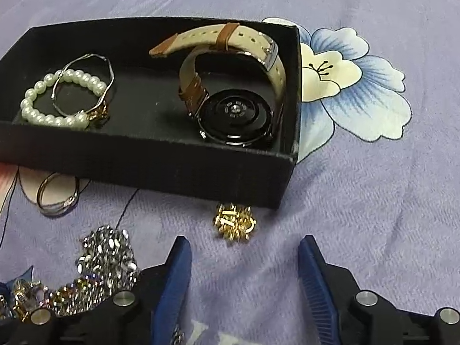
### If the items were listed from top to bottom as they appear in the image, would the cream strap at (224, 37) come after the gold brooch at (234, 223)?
No

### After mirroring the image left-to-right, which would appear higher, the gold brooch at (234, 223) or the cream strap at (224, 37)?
The cream strap

